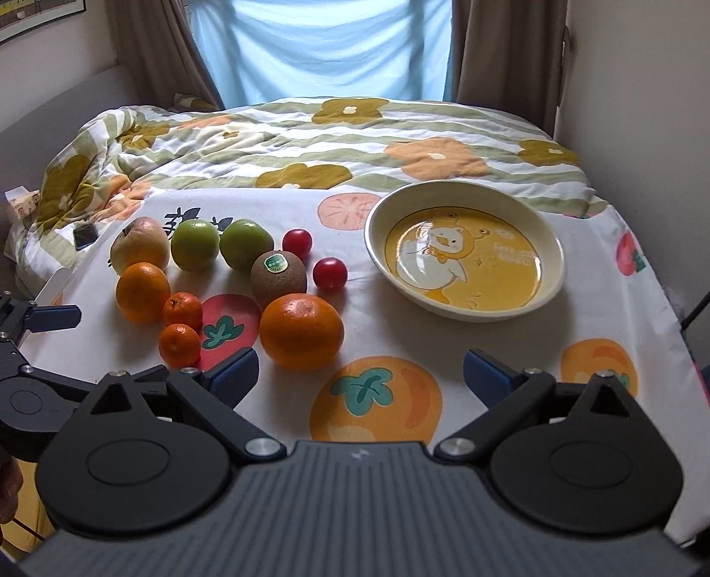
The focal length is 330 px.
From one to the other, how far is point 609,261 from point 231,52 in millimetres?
1833

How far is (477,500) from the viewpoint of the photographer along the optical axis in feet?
0.14

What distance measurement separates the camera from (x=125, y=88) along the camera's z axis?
3.994 feet

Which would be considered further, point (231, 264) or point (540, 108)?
point (540, 108)

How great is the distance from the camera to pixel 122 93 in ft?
3.94

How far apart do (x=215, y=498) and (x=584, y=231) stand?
18.03 inches

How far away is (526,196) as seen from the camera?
0.74 m

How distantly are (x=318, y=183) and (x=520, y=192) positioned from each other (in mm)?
513

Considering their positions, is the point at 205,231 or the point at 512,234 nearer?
the point at 205,231

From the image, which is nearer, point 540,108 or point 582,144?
point 582,144

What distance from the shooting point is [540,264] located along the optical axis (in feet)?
1.00

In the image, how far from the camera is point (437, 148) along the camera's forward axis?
91.7 centimetres

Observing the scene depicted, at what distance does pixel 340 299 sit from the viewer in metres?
0.30

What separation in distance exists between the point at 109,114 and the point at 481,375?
1372 millimetres

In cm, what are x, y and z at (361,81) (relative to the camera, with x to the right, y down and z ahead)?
(1.7, -95.3, 145.8)

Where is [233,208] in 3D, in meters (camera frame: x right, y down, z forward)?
(-0.166, -0.084, 0.414)

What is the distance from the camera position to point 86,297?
1.004 ft
